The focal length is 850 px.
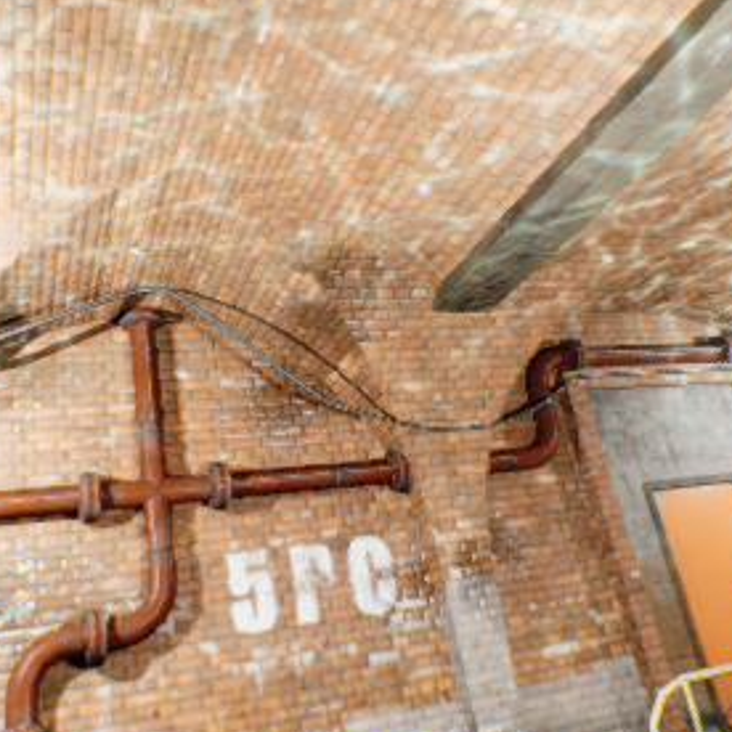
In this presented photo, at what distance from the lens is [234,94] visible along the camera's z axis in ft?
15.6

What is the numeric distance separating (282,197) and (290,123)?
0.82 m

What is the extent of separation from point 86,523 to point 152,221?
2.35 metres

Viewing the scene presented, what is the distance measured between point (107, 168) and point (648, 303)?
6.17 m

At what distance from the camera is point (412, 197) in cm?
586

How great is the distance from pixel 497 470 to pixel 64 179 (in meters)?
4.60

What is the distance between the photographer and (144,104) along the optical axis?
4.70 metres

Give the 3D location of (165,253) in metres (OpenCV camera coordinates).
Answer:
(-1.52, -0.88, 6.33)

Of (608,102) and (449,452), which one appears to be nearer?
(608,102)

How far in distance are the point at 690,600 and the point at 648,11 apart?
575cm

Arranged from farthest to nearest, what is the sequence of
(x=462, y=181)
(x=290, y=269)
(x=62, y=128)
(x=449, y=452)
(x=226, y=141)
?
(x=449, y=452) → (x=290, y=269) → (x=462, y=181) → (x=226, y=141) → (x=62, y=128)

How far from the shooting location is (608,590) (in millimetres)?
7954

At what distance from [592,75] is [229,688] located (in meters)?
4.96

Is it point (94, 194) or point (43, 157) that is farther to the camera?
point (94, 194)

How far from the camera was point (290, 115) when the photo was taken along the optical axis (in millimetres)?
5021

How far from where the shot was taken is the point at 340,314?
6788 millimetres

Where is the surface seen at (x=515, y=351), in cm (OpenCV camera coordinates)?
(133, -17, 761)

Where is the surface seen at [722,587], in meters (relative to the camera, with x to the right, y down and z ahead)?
(3.38, 2.06, 8.34)

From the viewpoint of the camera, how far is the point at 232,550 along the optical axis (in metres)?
6.86

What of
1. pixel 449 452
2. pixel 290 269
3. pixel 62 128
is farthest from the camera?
pixel 449 452

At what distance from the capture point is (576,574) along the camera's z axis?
7901 millimetres

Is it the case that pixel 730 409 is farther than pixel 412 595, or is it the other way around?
pixel 730 409

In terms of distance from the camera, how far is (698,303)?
30.6 ft
